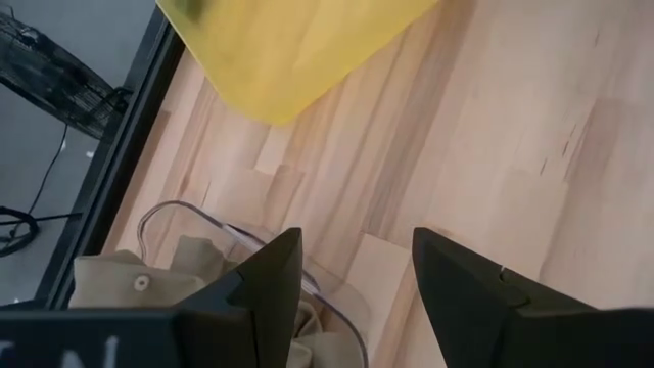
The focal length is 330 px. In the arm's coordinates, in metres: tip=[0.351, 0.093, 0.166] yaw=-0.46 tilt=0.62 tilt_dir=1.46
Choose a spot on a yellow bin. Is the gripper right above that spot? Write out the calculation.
Yellow bin: pixel (296, 51)
Spot straight below the gripper: (394, 257)
Offset right in the image ≈ -0.082 m
Offset up in the image ≈ 0.196 m
Image right, in the arm's axes = (cos(yaw), sin(yaw)) = (cos(-0.46), sin(-0.46)) = (0.896, -0.444)
Image up, in the arm's axes = (-sin(yaw), cos(yaw)) = (0.444, 0.896)
Move = offset right × image right + offset up × image up = -0.082 × (0.896, -0.444) + 0.196 × (0.444, 0.896) = (0.014, 0.212) m
New position = tip + move = (0.351, 0.093) + (0.014, 0.212) = (0.365, 0.305) m
Length of the move = √(0.014² + 0.212²) = 0.212 m
Lined up (within 0.02 m)? 0.212 ≥ 0.02, so no
